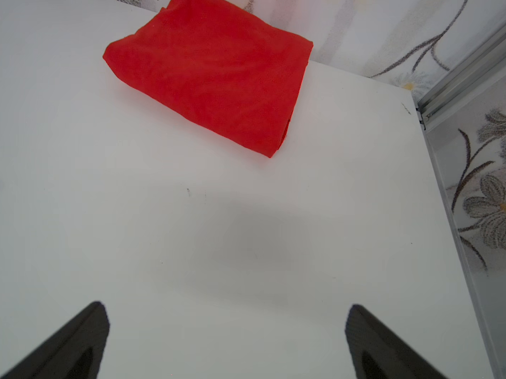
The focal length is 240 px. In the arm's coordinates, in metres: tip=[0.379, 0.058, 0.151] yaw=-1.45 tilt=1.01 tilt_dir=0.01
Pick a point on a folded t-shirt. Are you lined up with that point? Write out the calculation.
Folded t-shirt: pixel (210, 71)
Going straight down, the gripper lands at: (193, 330)
Error right in the image ≈ 0.001 m
Error up in the image ≈ 0.281 m
Image right, in the arm's axes = (cos(yaw), sin(yaw)) = (cos(-1.45), sin(-1.45)) = (0.121, -0.993)
Image up, in the arm's axes = (-sin(yaw), cos(yaw)) = (0.993, 0.121)
Move = error right * image right + error up * image up = 0.001 * (0.121, -0.993) + 0.281 * (0.993, 0.121) = (0.279, 0.033) m
Goal = tip + move = (0.379, 0.058) + (0.279, 0.033) = (0.658, 0.091) m
Distance to move = sqrt(0.279^2 + 0.033^2) = 0.281 m
Lined up (within 0.02 m)? 0.281 >= 0.02, so no
